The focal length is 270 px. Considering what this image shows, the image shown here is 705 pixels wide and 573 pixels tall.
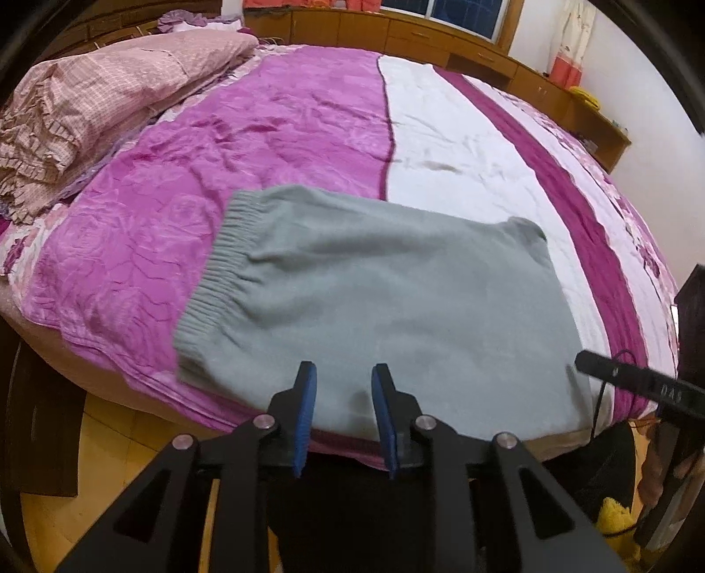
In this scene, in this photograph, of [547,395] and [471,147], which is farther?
[471,147]

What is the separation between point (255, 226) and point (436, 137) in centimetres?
37.2

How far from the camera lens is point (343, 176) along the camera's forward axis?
0.854 ft

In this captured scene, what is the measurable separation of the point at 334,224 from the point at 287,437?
140mm

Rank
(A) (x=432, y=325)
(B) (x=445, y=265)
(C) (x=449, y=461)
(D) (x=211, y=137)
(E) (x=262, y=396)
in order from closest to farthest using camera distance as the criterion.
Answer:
(C) (x=449, y=461) → (E) (x=262, y=396) → (A) (x=432, y=325) → (B) (x=445, y=265) → (D) (x=211, y=137)

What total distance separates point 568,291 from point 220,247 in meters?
0.342

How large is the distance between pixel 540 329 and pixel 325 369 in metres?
0.181

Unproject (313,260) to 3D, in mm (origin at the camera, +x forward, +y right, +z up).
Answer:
(171, -17, 26)

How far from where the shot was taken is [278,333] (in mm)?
154

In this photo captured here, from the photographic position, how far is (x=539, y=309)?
19.1 cm

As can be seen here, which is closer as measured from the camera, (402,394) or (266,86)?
(402,394)

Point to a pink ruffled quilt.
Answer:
[102,92]

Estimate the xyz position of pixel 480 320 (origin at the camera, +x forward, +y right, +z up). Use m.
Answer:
(0.176, 0.101, -0.014)

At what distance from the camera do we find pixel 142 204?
0.215 m

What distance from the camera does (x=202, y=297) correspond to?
0.460ft

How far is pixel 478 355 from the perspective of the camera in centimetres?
16.2

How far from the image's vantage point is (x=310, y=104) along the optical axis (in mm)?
391

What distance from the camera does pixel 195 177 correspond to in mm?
244
